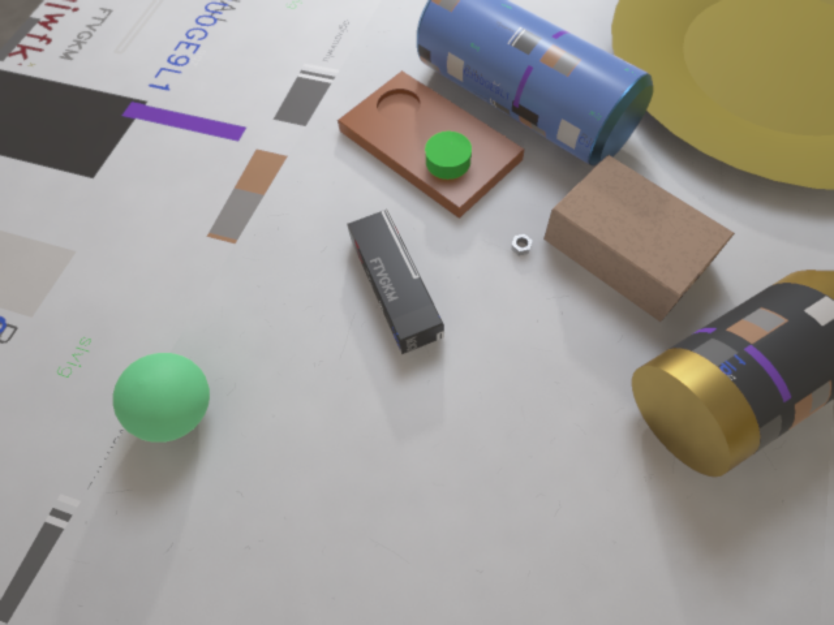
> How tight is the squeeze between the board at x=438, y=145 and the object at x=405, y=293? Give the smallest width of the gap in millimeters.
30
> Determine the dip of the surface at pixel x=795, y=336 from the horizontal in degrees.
3
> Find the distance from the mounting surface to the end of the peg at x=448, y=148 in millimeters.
10
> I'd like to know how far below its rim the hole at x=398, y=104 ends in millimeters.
4
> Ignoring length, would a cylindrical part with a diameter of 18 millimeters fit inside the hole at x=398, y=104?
yes
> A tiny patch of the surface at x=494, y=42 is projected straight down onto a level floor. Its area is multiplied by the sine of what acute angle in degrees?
53
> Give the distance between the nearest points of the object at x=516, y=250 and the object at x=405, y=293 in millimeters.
54
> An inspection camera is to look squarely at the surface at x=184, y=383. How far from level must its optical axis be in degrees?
40
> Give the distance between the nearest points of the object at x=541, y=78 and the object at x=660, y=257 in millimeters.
4
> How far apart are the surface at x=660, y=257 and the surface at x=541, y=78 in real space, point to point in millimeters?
113
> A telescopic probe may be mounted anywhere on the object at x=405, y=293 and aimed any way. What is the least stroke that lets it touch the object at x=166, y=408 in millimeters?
88
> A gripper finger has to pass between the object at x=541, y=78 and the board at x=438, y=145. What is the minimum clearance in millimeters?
11
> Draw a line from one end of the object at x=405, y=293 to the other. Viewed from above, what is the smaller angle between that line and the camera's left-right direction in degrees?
67
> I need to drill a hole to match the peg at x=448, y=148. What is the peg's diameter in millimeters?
26
